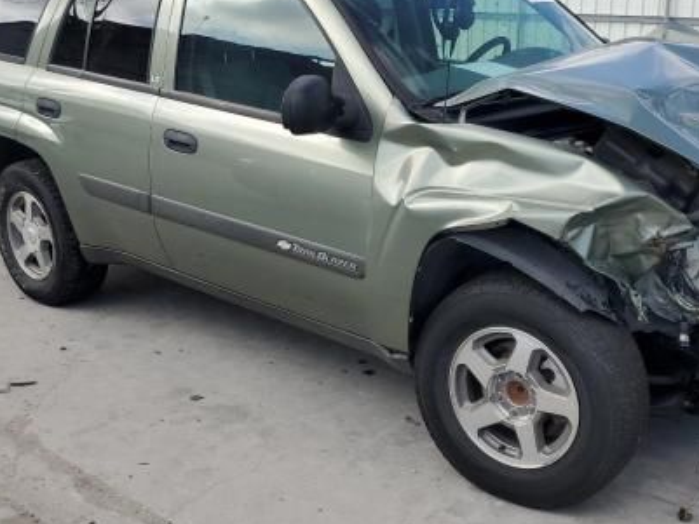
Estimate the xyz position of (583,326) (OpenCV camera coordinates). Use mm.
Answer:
(701, 194, 2685)

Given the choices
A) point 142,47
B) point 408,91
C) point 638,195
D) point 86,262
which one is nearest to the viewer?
point 638,195

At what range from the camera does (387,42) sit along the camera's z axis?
3.35 metres

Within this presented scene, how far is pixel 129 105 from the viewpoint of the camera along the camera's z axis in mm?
3996

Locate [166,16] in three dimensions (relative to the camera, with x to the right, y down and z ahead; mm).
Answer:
(-775, -1046, 3879)

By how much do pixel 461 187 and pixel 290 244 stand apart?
0.81m

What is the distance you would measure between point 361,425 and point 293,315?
507 millimetres

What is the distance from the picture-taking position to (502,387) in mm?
2947

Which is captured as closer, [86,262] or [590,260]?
[590,260]

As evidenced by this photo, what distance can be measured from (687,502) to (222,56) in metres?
2.42

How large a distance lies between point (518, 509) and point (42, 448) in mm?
1763

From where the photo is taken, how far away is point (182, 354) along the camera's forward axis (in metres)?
4.32

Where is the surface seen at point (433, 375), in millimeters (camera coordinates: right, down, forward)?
(284, 382, 3076)

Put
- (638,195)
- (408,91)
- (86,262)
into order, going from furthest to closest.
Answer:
(86,262) → (408,91) → (638,195)

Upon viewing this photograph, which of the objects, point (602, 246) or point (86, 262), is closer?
point (602, 246)

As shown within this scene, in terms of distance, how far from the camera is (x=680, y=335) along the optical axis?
2661 millimetres

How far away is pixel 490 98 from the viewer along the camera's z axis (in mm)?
3050

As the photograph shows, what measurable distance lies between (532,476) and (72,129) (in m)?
2.67

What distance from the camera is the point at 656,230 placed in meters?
2.61

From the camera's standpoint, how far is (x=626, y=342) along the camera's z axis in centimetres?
269

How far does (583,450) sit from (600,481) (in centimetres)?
12

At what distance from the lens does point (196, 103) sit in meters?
3.74

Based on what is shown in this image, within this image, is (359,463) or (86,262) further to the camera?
(86,262)
